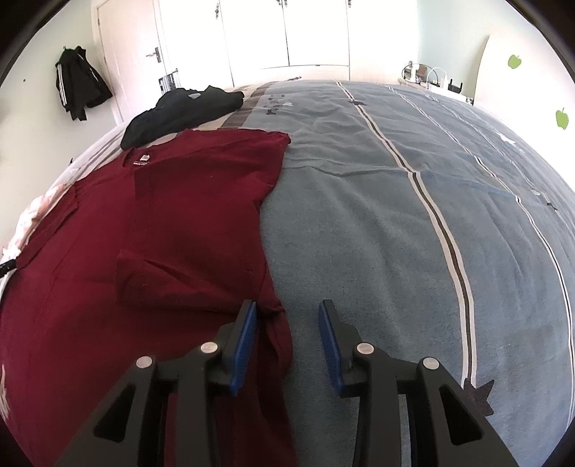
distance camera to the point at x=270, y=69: 109.5 centimeters
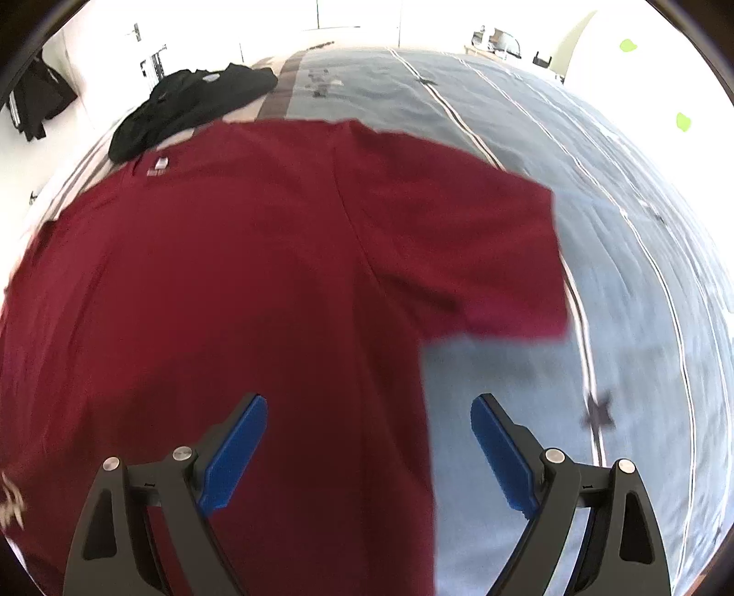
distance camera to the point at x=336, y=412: 13.8 centimeters
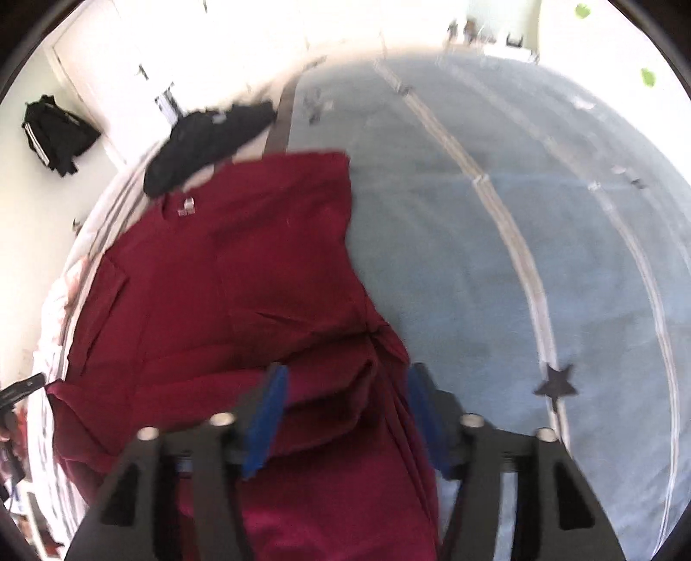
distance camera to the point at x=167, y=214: 35.4 centimeters
